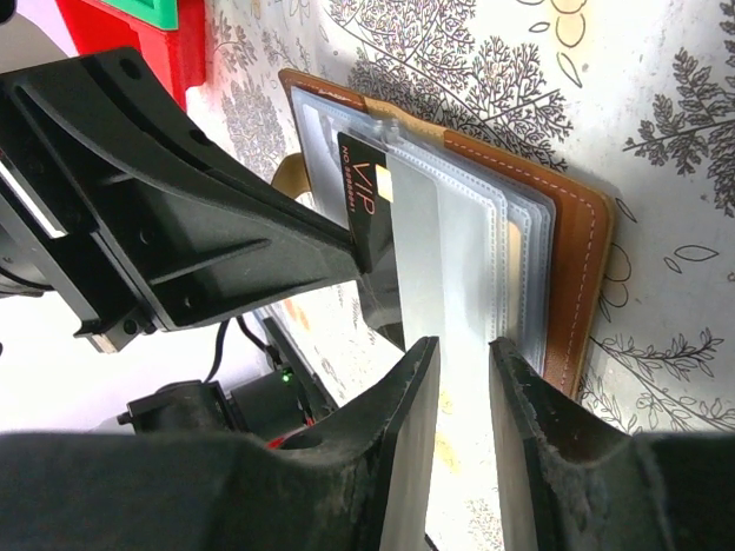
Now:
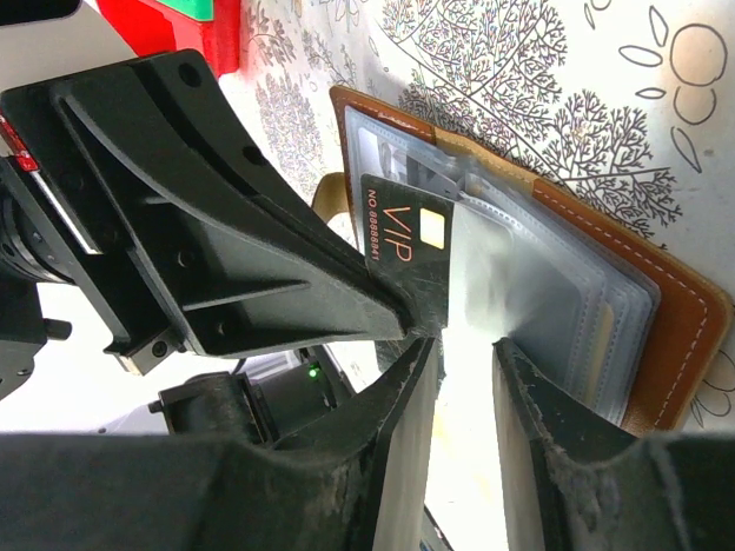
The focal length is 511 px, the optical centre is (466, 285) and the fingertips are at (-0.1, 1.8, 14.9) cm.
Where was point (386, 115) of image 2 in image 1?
[326, 91]
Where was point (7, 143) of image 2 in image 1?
out of view
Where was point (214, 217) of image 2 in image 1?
[176, 186]
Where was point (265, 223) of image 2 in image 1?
[222, 190]
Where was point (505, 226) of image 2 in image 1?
[430, 176]
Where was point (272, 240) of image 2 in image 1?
[231, 203]
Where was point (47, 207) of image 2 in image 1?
[9, 195]
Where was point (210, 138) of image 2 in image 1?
[159, 123]
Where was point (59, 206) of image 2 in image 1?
[22, 192]
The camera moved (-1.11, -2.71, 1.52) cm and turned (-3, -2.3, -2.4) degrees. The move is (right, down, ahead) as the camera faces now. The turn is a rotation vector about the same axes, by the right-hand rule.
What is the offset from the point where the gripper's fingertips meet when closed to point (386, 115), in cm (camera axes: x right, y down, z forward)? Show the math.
In image 1: (326, 91)
Lens distortion: small
With the camera's turn undone = (326, 91) rotated by (3, 2.3, 2.4) degrees = (354, 56)
Parallax in y = 56 - 115 = -59 px
Pixels from centre = 56 - 285 = -229 px
Depth = (focal length × move down - pixels from centre × move ahead) / parallax = (511 × (-2.71) - (-229) × 1.52) / (-59) = (-1384.81 - (-348.08)) / (-59) = -1036.73 / (-59) = 17.6 cm
Right of the camera = (x - centre x) × depth / focal length = (386 - 466) × 17.6 / 511 = -2.8 cm
Down from the camera = (y - centre y) × depth / focal length = (115 - 285) × 17.6 / 511 = -5.9 cm
From the fingertips = (right, down, depth) - fingertips = (-2.8, -5.9, 17.6) - (-0.1, 1.8, 14.9) = (-2.7, -7.7, 2.7) cm
Would the fingertips close on that exact spot? no
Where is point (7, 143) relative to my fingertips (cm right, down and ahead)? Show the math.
In image 1: out of view, so can't triangulate
Depth by eye ≈ 14.4 cm
Right of the camera ≈ -13.1 cm
Down from the camera ≈ -4.1 cm
From the fingertips = (right, down, depth) - fingertips = (-13.1, -4.1, 14.4) - (-0.1, 1.8, 14.9) = (-13.0, -5.9, -0.5) cm
Would the fingertips close on that exact spot? no
